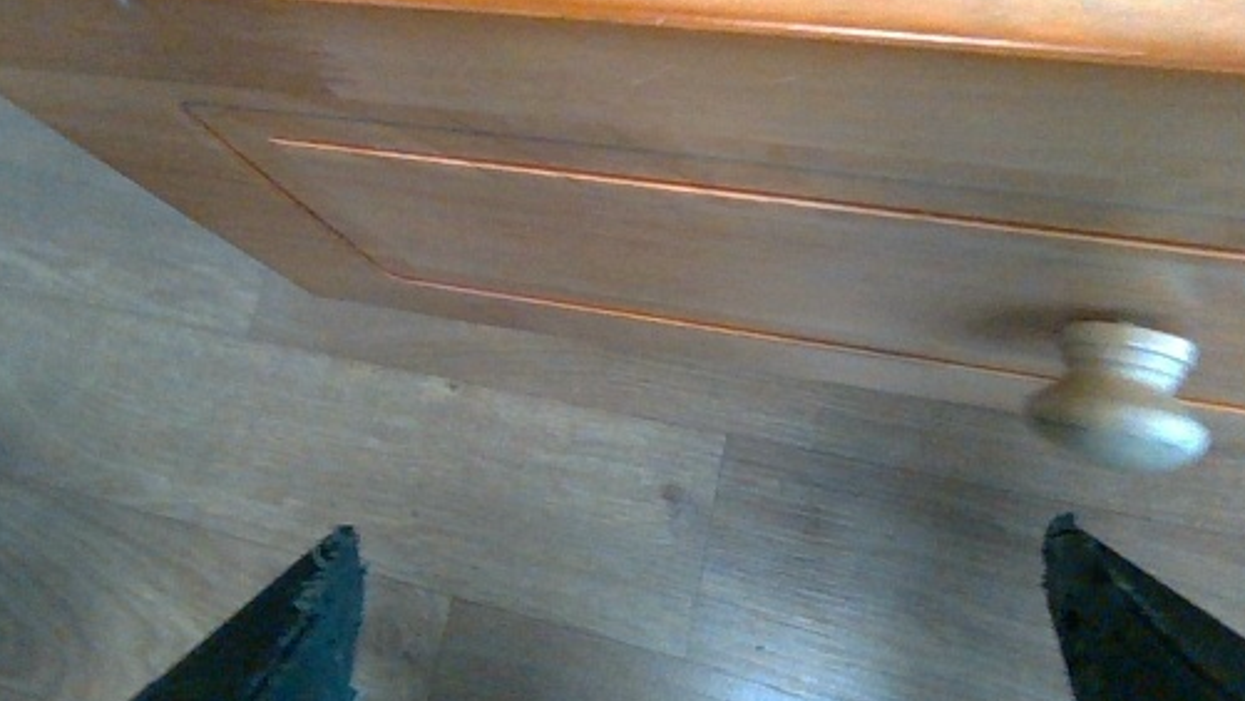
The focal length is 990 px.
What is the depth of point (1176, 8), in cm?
9.1
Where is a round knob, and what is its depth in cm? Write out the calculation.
Location: (1119, 391)
Endpoints: (1107, 463), (1144, 326)
Span in pixels = √((1144 − 1107)² + (463 − 326)²) = 142 px
Actual span ≈ 2.1 cm
Depth = focal length × actual span ÷ span in pixels = 990 × 2.1 ÷ 142 = 14.6 cm
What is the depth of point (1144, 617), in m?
0.08
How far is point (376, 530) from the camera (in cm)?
53.5
